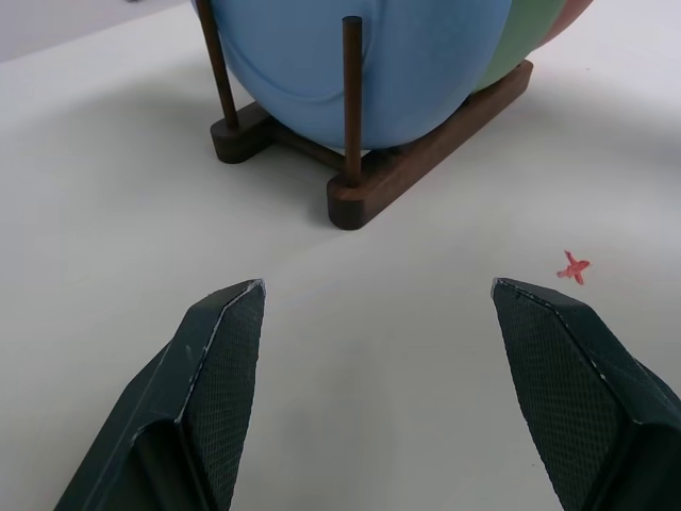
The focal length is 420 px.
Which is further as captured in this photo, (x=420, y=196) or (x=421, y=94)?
(x=420, y=196)

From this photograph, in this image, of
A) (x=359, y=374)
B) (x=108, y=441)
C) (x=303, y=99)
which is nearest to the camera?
(x=108, y=441)

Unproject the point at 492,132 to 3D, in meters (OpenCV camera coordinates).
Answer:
(0.101, -0.083, 0.280)

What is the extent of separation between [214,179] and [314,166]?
6.0cm

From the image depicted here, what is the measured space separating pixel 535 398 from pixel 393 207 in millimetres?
159

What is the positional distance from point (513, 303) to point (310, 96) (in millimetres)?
149

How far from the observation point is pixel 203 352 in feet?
0.218

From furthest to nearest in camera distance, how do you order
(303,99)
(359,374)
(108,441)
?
(303,99) > (359,374) > (108,441)

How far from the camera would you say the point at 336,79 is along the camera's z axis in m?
0.184

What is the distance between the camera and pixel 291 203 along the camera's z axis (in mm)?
235

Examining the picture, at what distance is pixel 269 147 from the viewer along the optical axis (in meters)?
0.273

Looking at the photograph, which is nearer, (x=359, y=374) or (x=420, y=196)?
(x=359, y=374)

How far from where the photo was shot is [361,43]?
16.2 cm

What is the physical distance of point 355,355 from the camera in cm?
16.0

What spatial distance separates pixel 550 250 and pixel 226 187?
178mm

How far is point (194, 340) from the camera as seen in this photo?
6.9cm

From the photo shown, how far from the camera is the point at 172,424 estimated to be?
0.057 metres

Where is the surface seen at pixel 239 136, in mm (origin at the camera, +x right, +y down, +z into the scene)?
(-60, -72, 253)

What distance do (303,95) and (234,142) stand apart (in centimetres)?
6.7

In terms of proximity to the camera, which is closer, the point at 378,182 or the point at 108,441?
the point at 108,441

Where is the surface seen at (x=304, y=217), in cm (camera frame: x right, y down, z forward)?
(-1.9, -2.1, 22.8)

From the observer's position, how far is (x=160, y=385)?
62mm

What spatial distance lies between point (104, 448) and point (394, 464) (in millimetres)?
91
